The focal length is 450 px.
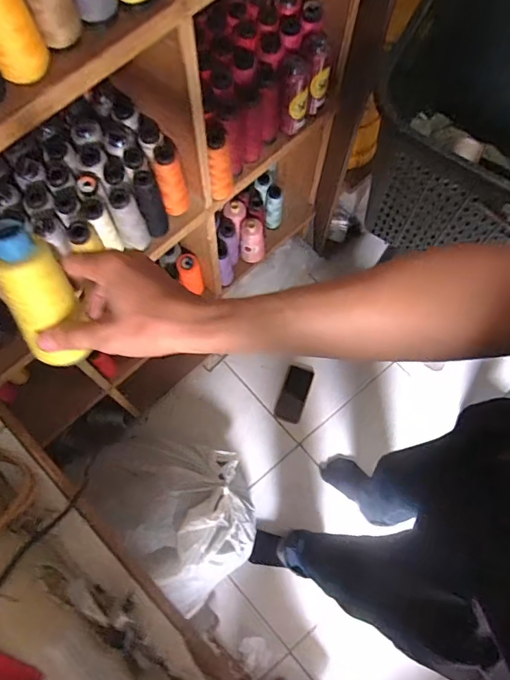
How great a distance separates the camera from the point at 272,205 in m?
1.077

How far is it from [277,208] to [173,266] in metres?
0.280

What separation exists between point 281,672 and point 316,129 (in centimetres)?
124.8

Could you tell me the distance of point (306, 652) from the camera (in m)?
1.103

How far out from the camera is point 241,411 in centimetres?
131.7

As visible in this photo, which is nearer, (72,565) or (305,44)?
(72,565)

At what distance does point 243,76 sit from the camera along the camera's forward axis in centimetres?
75.7

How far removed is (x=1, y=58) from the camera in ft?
1.430

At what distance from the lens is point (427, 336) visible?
337mm

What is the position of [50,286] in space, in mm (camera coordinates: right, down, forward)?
(-148, -35, 329)

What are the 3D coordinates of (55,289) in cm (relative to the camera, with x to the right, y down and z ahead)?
(-14.6, -3.4, 33.4)

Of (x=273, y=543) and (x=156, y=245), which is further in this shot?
(x=273, y=543)

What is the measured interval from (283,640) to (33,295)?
1.176m

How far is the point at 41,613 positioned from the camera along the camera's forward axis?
0.423m

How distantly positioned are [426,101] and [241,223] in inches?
17.59

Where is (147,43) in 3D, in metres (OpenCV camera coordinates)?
(-0.111, -0.292, 0.507)

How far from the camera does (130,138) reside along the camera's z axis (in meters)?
0.704

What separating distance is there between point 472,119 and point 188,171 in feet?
2.159

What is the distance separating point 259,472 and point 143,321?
1.040 m

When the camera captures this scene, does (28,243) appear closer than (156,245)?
Yes

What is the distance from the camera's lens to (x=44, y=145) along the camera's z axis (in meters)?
0.696

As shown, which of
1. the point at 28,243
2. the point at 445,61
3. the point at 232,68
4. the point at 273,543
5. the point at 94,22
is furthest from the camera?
the point at 273,543

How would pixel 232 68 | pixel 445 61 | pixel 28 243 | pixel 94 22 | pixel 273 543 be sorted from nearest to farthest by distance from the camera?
pixel 28 243 → pixel 94 22 → pixel 232 68 → pixel 445 61 → pixel 273 543
